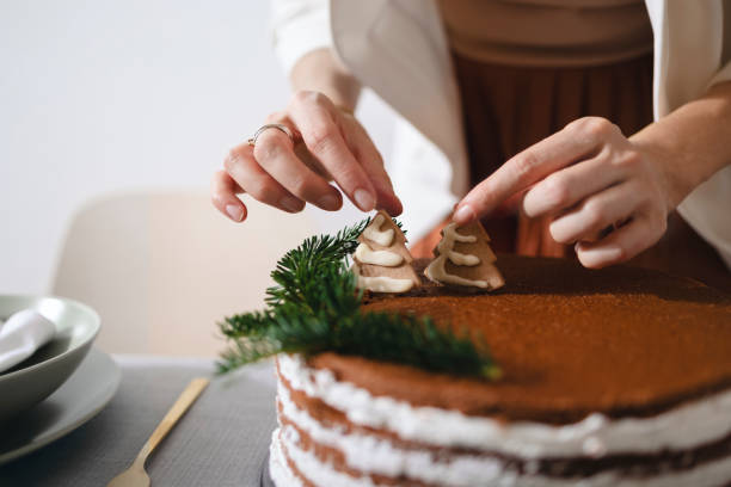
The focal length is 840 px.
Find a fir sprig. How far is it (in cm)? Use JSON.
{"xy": [341, 318], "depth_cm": 37.1}
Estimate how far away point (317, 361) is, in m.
0.366
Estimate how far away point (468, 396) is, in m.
0.334
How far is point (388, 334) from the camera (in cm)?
35.2
